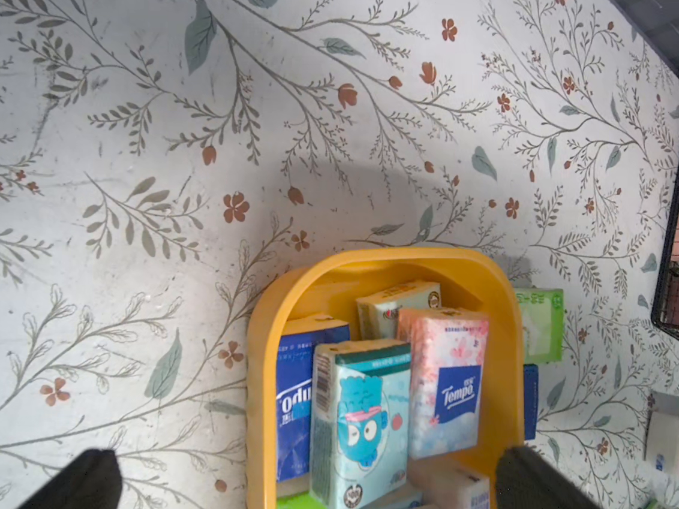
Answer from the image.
Query: Which is more close to camera, the spot at pixel <630, 173> or the spot at pixel <448, 440>?
Result: the spot at pixel <448, 440>
Query: How much distance separates the camera from the spot at pixel <198, 265> (inches)?
Result: about 8.4 inches
Query: the camera and the spot at pixel <625, 458> more than 30 inches apart?
Result: no
Query: The spot at pixel <225, 336>: less than 4 inches from camera?
Result: no
Query: ok so the spot at pixel <399, 3> and the spot at pixel <176, 117>, which one is further away from the camera in this shot
Result: the spot at pixel <399, 3>
Query: how far is the spot at pixel <225, 336> from the spot at pixel <399, 3> in real life
In inches, please.
Result: about 9.4 inches
